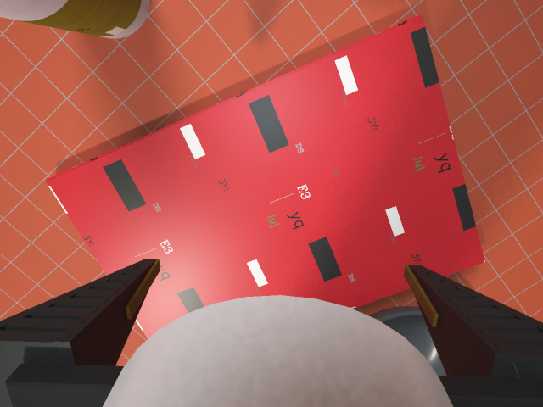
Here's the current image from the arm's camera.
Input: How far from the camera would you say the book at (x=288, y=187) is? Report lengths in centimeters.
Output: 22.7
Input: How far from the camera would you say the spot at pixel (x=487, y=36) is? Report lengths in centimeters.
Output: 21.1
Input: How far from the camera would you say the spot at pixel (x=176, y=189) is? Report lengths in centimeters.
Output: 22.6
